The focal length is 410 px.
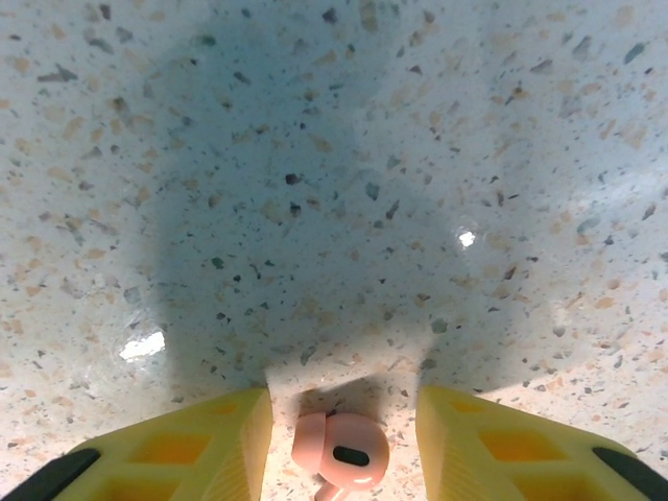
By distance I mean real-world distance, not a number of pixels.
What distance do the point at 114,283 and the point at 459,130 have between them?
6.8 cm

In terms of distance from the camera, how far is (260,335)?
0.276 feet

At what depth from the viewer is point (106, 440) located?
0.220ft

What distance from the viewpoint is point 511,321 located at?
8.9 centimetres

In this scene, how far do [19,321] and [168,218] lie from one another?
0.037 m

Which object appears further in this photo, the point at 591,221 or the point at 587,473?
the point at 591,221

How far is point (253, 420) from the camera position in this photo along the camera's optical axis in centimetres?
7.9

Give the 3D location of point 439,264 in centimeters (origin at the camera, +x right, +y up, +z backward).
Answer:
(2.1, -0.2, -8.1)

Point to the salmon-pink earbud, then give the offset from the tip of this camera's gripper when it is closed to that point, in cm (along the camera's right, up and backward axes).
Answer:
(339, 451), offset (-0.1, -0.6, 0.9)

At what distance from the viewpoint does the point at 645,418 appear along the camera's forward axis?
107 mm

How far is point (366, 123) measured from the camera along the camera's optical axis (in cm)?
6.8

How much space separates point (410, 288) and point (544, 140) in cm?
3.6

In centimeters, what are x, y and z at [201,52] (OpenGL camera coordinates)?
(-2.0, 3.0, -6.1)

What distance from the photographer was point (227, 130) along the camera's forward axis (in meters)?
0.066

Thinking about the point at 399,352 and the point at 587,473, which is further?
the point at 399,352

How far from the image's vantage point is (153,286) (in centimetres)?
7.7

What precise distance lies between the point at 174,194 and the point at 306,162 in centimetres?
2.3
